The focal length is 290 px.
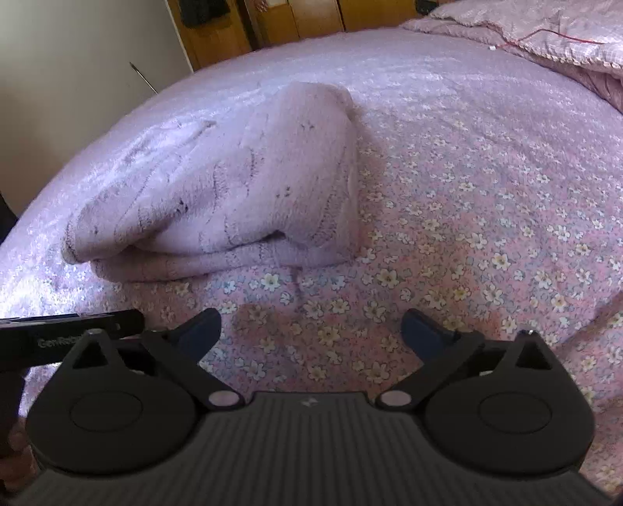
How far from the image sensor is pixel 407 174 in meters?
0.225

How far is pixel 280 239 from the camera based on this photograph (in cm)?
17.5

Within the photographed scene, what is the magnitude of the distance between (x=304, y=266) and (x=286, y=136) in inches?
3.33

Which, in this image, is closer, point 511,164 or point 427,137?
point 511,164

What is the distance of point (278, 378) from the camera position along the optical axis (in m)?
0.141

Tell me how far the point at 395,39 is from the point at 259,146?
94.5 centimetres

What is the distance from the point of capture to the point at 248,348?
15.5 cm

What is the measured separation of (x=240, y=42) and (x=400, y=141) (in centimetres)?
334.2

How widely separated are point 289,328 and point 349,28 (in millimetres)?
2913

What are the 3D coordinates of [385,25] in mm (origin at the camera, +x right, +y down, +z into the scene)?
(683, -2081, 2082)

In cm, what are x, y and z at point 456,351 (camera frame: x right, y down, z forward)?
(4.2, 3.1, 7.4)

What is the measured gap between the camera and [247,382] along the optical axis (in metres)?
0.143

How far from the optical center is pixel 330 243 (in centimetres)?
16.2

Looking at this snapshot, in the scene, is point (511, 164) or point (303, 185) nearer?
point (303, 185)

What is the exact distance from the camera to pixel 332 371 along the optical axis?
5.44 inches

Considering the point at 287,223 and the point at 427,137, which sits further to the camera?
the point at 427,137

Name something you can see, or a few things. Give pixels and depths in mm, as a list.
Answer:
- sheet [486, 217]: 174 mm

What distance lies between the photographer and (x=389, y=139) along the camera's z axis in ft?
0.888
